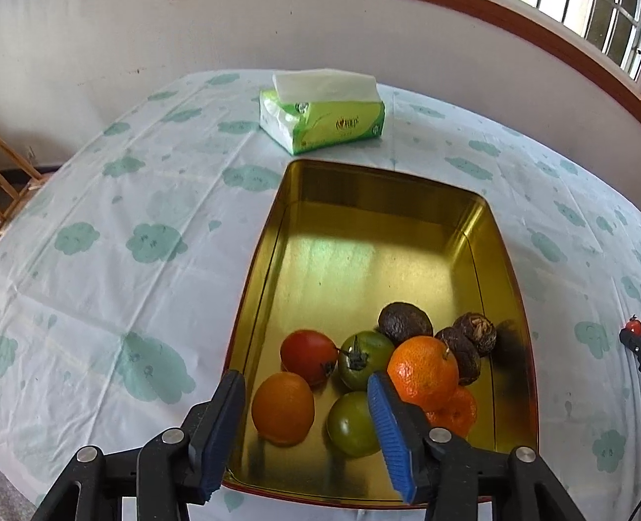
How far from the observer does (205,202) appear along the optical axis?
27.7 centimetres

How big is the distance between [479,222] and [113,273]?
0.33 metres

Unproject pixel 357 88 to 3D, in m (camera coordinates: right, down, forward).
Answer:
(0.046, -0.208, 0.325)

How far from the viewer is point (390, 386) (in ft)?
0.33

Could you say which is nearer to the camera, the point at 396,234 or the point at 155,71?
the point at 396,234

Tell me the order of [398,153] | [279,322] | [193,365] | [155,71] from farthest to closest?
1. [155,71]
2. [398,153]
3. [279,322]
4. [193,365]

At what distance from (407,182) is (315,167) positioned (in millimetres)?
79

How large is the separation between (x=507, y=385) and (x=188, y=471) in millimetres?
195

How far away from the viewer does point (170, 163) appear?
321 mm

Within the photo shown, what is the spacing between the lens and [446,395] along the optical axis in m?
0.13

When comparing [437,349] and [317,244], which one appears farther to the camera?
[317,244]

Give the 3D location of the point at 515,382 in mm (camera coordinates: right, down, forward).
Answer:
(128, 74, 157)

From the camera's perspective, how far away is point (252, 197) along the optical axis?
0.28 meters

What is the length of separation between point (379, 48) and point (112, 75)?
949 millimetres

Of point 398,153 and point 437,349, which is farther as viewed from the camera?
point 398,153

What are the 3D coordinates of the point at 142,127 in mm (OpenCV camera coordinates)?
(-273, -220, 390)

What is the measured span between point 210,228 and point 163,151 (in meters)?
0.18

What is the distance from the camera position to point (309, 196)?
0.27m

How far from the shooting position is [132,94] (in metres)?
0.86

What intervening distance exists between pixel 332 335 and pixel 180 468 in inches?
5.87

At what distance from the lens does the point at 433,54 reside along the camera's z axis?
62.1 centimetres

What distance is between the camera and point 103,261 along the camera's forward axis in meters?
0.23

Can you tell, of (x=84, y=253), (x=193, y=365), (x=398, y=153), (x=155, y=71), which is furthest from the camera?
(x=155, y=71)
